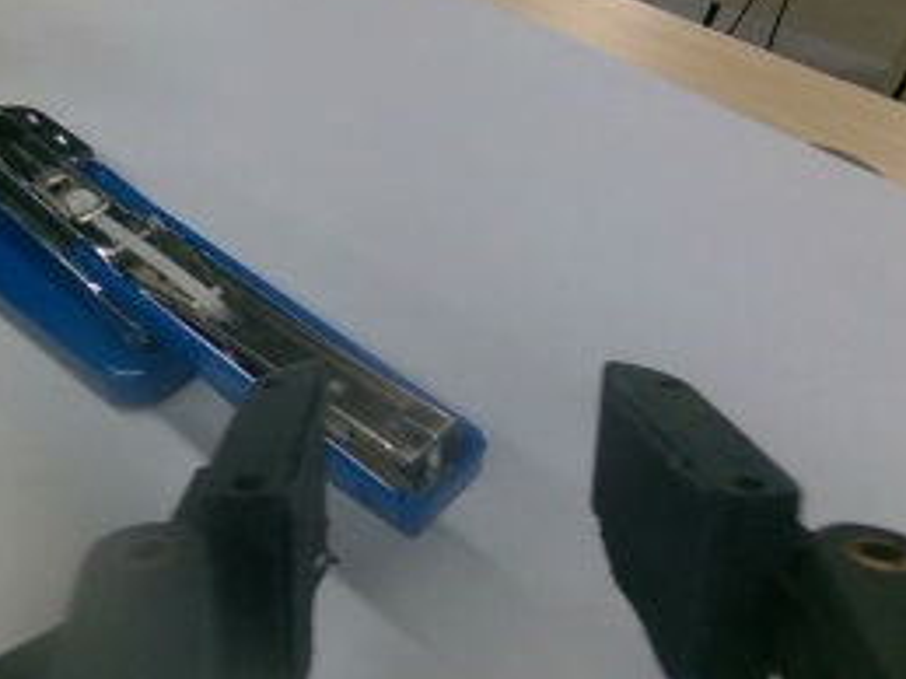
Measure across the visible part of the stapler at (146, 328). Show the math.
Physical size ≈ 4.8 cm
Edge pixels: (100, 392), (209, 242)
Size in pixels = √((209 − 100)² + (392 − 242)²) = 185 px
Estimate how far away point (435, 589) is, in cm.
17.0
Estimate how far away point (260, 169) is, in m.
0.266
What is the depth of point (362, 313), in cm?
22.3
